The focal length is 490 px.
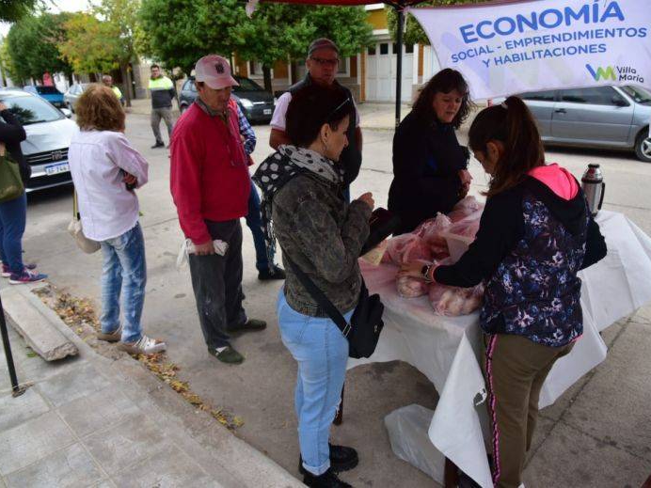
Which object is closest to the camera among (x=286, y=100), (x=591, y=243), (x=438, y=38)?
(x=591, y=243)

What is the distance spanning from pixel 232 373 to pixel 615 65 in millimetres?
2796

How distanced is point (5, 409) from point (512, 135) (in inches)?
119

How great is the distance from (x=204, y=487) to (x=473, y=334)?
136cm

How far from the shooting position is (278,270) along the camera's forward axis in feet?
15.5

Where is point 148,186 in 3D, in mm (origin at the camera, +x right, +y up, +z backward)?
(-3020, 976, -8337)

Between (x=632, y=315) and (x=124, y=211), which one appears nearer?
(x=124, y=211)

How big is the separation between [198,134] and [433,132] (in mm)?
1327

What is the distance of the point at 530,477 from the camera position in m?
2.36

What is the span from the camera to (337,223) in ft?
5.86

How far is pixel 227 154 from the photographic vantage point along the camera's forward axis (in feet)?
9.76

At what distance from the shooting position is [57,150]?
734cm

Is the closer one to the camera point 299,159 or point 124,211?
point 299,159

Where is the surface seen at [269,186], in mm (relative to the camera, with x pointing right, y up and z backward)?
(-199, 203, -1742)

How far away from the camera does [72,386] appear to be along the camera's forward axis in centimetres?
297

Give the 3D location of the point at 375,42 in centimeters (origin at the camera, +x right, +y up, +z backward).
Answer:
(199, 798, -1957)

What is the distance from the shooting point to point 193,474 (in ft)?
7.42

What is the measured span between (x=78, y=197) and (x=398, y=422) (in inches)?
93.4

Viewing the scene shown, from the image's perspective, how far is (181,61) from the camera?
55.3 ft

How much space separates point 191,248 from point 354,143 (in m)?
1.29

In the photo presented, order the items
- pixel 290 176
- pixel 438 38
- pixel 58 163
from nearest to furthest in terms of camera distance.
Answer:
1. pixel 290 176
2. pixel 438 38
3. pixel 58 163

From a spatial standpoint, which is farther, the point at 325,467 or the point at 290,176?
the point at 325,467

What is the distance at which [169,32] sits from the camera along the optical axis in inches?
631
